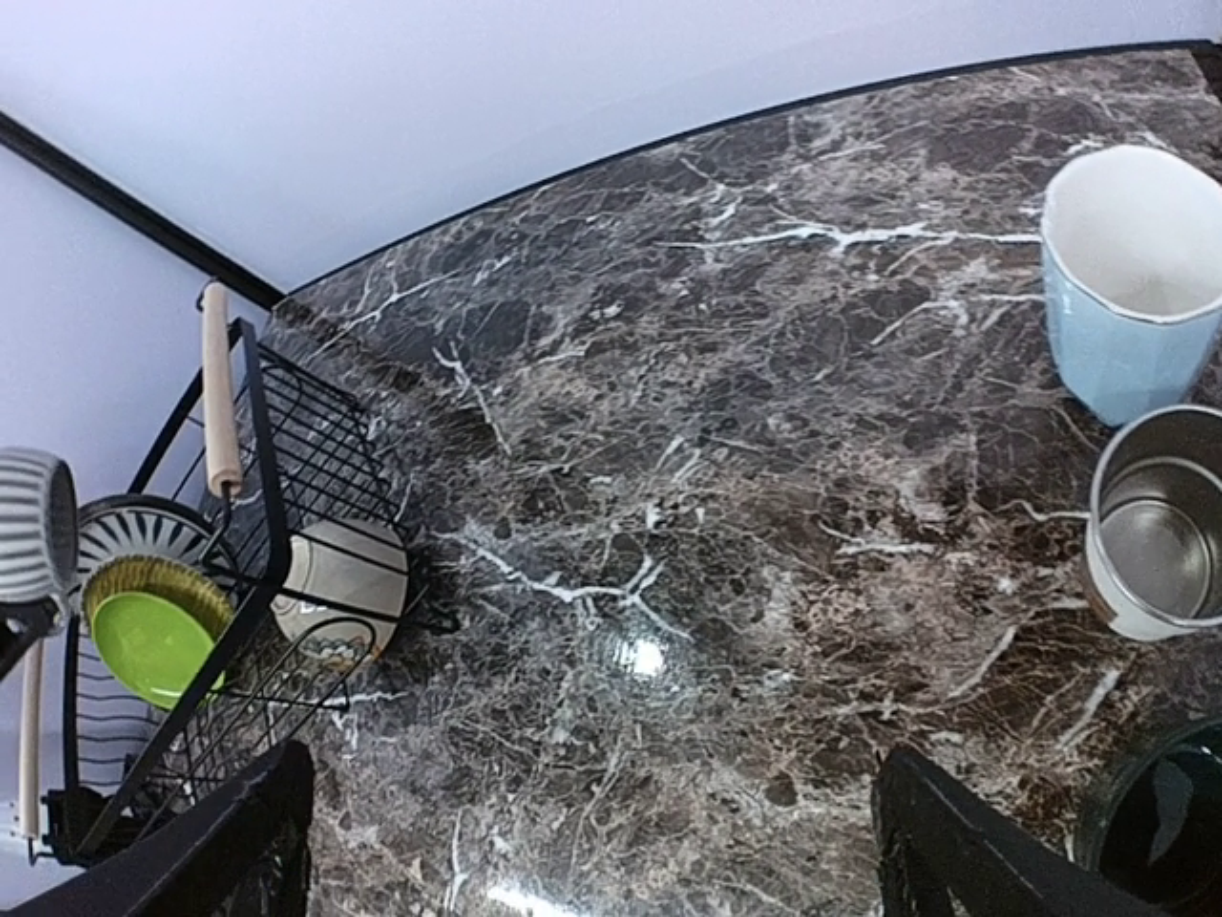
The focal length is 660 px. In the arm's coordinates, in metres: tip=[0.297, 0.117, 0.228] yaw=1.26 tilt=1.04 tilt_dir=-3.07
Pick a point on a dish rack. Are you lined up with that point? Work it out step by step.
Dish rack: at (142, 763)
Where the gripper would land if lowered straight down: (861, 764)
Error right in the image ≈ -0.402 m
Error up in the image ≈ -0.022 m
Image right, in the arm's axes = (cos(yaw), sin(yaw)) = (cos(1.26), sin(1.26)) = (0.306, 0.952)
Image up, in the arm's axes = (-sin(yaw), cos(yaw)) = (-0.952, 0.306)
Move = error right × image right + error up × image up = -0.402 × (0.306, 0.952) + (-0.022) × (-0.952, 0.306) = (-0.102, -0.389) m
New position = tip + move = (0.297, 0.117) + (-0.102, -0.389) = (0.195, -0.272) m
Length of the move = √((-0.102)² + (-0.389)²) = 0.402 m
Lined up (within 0.02 m)? 0.402 ≥ 0.02, so no
